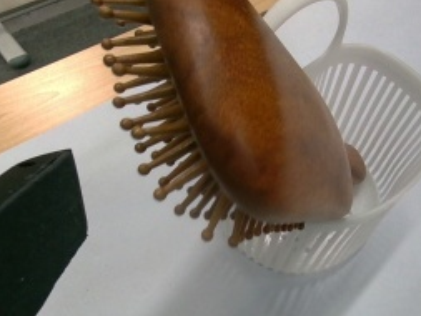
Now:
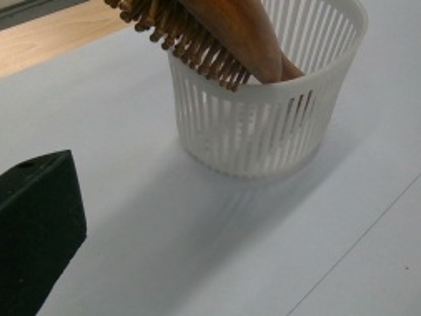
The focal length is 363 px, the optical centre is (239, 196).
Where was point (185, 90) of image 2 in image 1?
hidden
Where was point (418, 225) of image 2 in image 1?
out of view
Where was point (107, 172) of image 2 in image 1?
[141, 263]
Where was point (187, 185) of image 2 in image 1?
[227, 280]
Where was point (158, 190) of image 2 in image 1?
[197, 287]
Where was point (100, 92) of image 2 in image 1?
[131, 159]
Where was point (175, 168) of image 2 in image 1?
[214, 259]
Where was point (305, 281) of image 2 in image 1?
out of view
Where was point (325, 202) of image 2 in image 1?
[378, 301]
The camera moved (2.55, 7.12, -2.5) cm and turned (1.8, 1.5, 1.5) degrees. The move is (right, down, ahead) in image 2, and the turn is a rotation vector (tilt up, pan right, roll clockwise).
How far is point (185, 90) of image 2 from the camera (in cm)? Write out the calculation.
In image 1: hidden, so can't triangulate
Estimated depth ≈ 21.9 cm
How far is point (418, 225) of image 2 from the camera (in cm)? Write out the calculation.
In image 1: out of view, so can't triangulate
Estimated depth ≈ 26.1 cm
